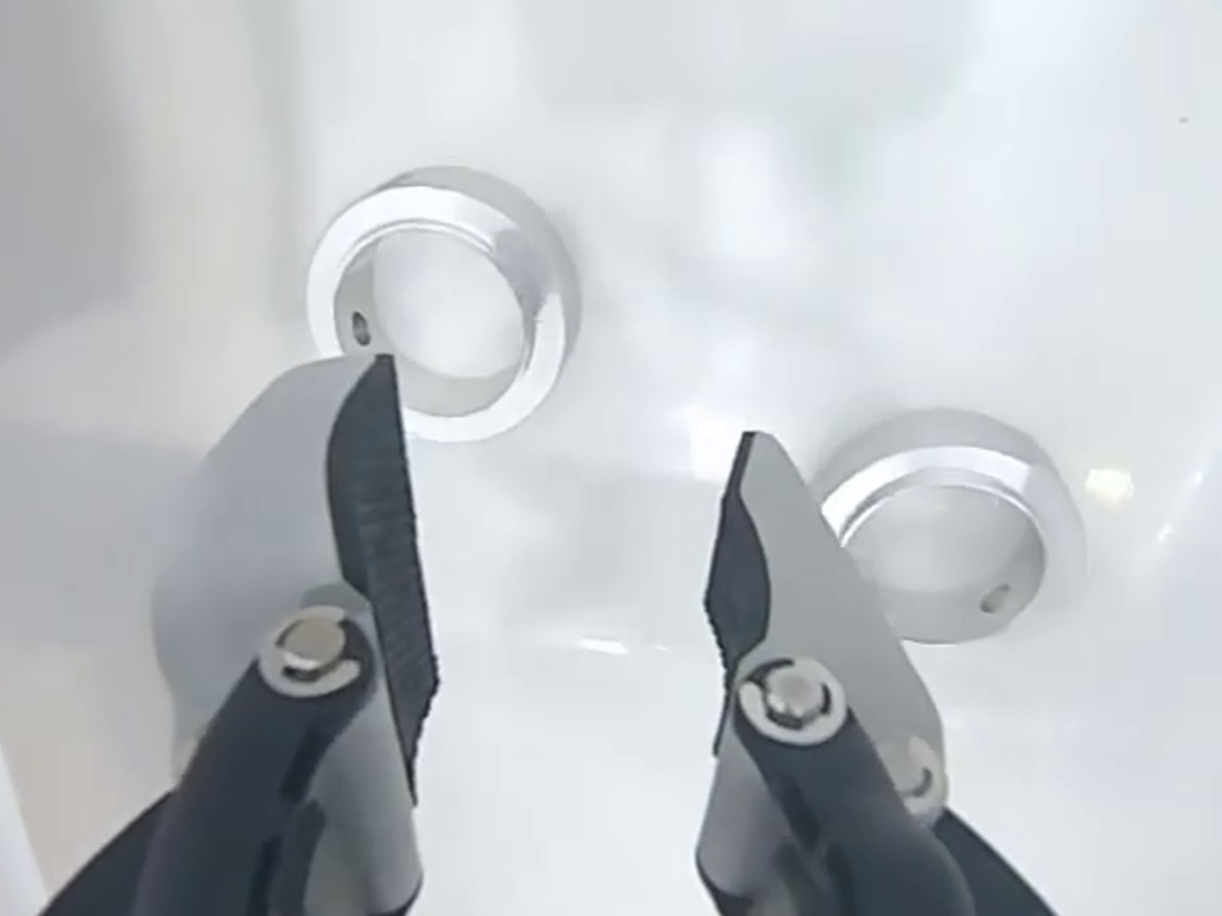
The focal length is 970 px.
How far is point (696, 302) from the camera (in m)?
0.178
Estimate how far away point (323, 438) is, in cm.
9.7
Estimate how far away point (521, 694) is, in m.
0.231
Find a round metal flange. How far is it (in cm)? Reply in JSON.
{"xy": [467, 394], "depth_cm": 19.0}
